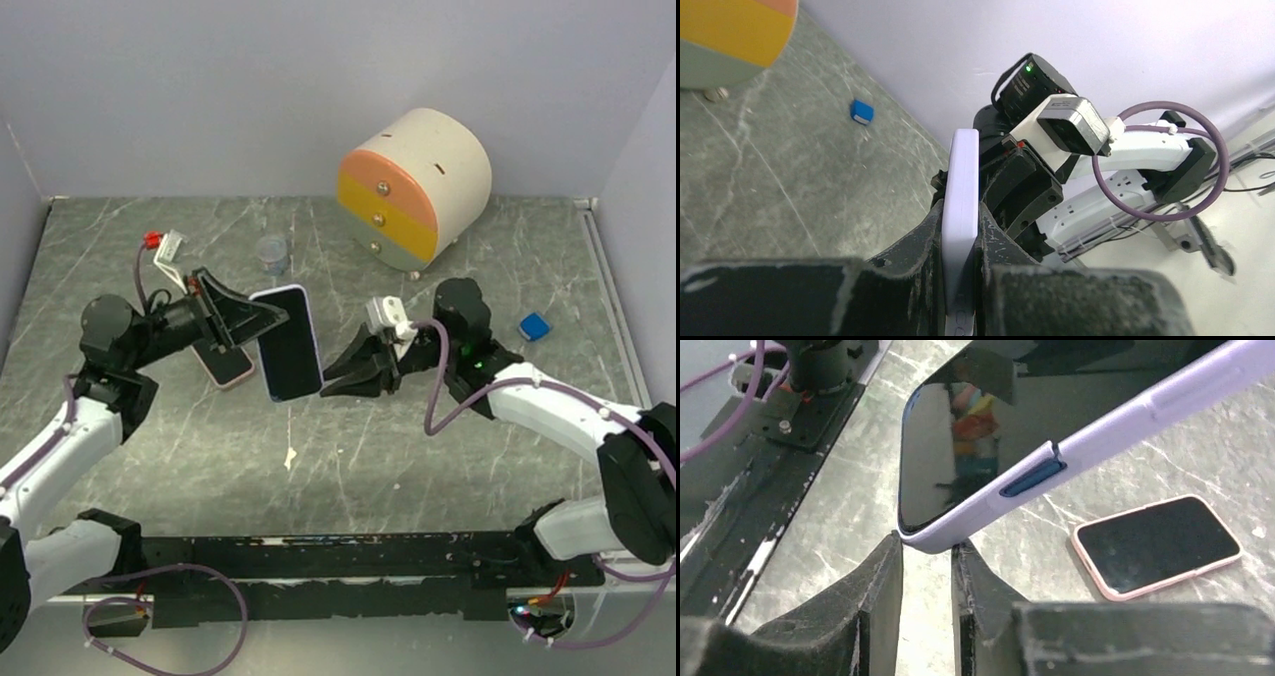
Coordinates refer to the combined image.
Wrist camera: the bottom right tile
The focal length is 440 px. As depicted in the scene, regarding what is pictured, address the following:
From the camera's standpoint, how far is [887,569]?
0.382 ft

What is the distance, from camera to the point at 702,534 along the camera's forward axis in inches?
14.13

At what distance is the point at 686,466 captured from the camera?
15.52 inches

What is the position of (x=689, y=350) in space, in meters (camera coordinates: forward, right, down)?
(0.488, -0.339, -0.185)

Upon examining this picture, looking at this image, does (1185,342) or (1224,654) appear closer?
(1224,654)

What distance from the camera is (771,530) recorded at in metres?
0.374

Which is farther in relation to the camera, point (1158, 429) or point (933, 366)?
point (933, 366)

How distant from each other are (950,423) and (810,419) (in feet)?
1.138

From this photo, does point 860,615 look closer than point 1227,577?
Yes

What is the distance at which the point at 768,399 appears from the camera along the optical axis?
17.63 inches

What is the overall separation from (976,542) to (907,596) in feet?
0.262

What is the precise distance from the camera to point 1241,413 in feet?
1.858

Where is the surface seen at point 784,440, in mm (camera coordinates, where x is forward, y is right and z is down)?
(422, -191, -67)

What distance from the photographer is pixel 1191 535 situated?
0.424 m

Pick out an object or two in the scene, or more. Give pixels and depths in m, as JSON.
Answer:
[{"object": "pink-edged handset", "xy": [1157, 545], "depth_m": 0.411}, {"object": "pale lilac case", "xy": [1118, 431], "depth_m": 0.099}]

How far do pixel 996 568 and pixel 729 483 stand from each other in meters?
0.257

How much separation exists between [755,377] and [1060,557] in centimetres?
31.0

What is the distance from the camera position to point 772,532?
372 millimetres
